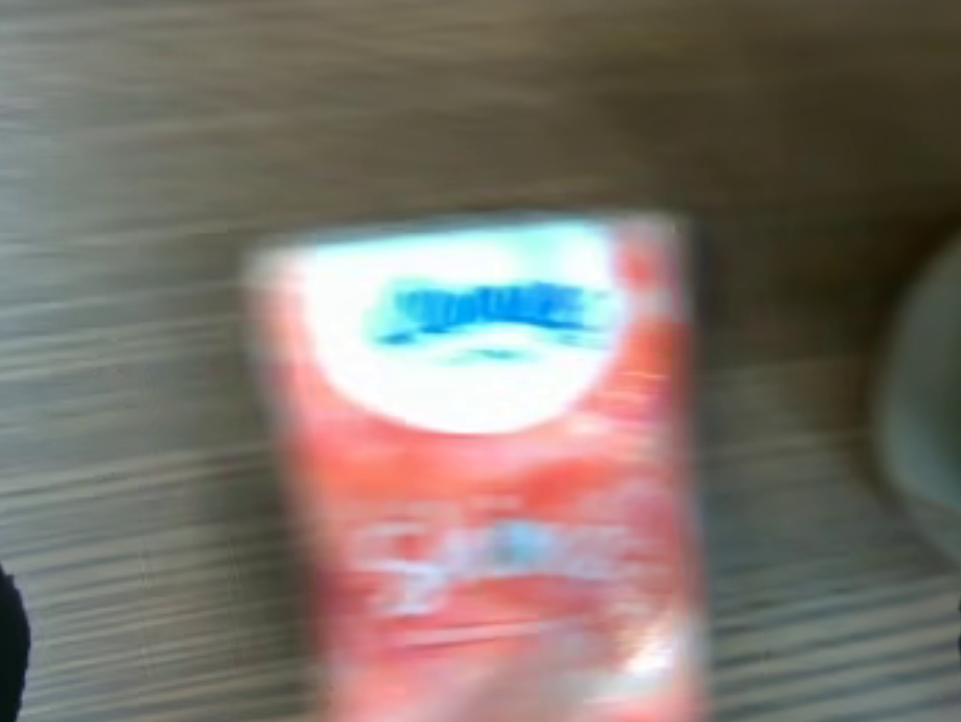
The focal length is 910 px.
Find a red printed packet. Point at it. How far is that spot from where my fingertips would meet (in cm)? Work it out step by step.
Where the fingertips would meet: pixel (488, 609), depth ≈ 9.5 cm
Red printed packet: pixel (473, 342), depth ≈ 11.4 cm
Forward = object depth - fingertip depth = 11.4 - 9.5 = 1.9 cm
Right of the fingertips ≈ -0.2 cm
Down from the fingertips ≈ -2.7 cm
Total distance = √(forward² + right² + down²) = √(1.9² + (-0.2)² + (-2.7)²) = 3.3 cm
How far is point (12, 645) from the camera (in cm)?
9.4
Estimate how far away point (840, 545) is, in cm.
15.6
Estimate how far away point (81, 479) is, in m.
0.13
